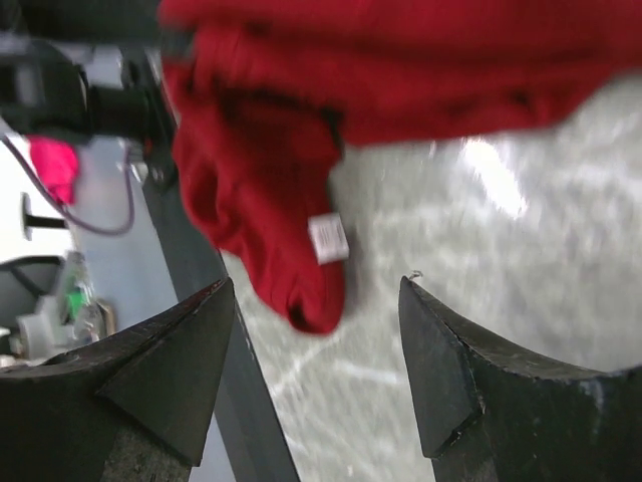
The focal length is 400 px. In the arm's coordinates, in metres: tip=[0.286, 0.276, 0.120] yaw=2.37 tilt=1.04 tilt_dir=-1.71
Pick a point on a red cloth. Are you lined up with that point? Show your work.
Red cloth: at (411, 69)
Where the gripper would land, going straight down: (454, 257)
Error right in the picture: about 0.010 m (measured parallel to the ground, though from here the point appears left of the landing spot)
Error up in the picture: about 0.087 m
Picture right, in the arm's axes = (cos(yaw), sin(yaw)) = (cos(2.37), sin(2.37)) = (-0.717, 0.697)
Picture up, in the arm's axes = (-sin(yaw), cos(yaw)) = (-0.697, -0.717)
Move = error right * picture right + error up * picture up = 0.010 * (-0.717, 0.697) + 0.087 * (-0.697, -0.717) = (-0.068, -0.055) m
New position = tip + move = (0.286, 0.276) + (-0.068, -0.055) = (0.218, 0.221) m
Length of the move = sqrt((-0.068)^2 + (-0.055)^2) = 0.087 m
Lined up (within 0.02 m)? 0.087 >= 0.02, so no
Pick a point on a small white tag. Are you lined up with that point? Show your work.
Small white tag: at (326, 228)
Where the gripper would land, going straight down: (454, 257)
Error right in the picture: about -0.081 m
Error up in the picture: about 0.013 m
Picture right, in the arm's axes = (cos(yaw), sin(yaw)) = (cos(2.37), sin(2.37)) = (-0.717, 0.697)
Picture up, in the arm's axes = (-sin(yaw), cos(yaw)) = (-0.697, -0.717)
Move = error right * picture right + error up * picture up = -0.081 * (-0.717, 0.697) + 0.013 * (-0.697, -0.717) = (0.049, -0.066) m
New position = tip + move = (0.286, 0.276) + (0.049, -0.066) = (0.335, 0.210) m
Length of the move = sqrt(0.049^2 + (-0.066)^2) = 0.082 m
Lined up (within 0.02 m)? 0.082 >= 0.02, so no
